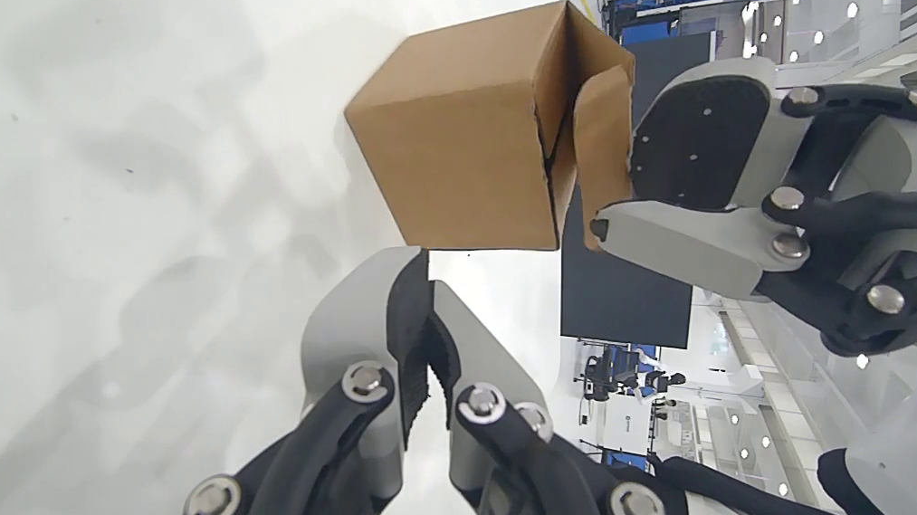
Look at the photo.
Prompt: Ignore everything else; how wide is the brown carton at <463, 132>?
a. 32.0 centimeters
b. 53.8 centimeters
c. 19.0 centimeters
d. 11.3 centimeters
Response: d.

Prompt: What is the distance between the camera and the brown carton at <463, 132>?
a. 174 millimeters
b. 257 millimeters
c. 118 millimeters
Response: a.

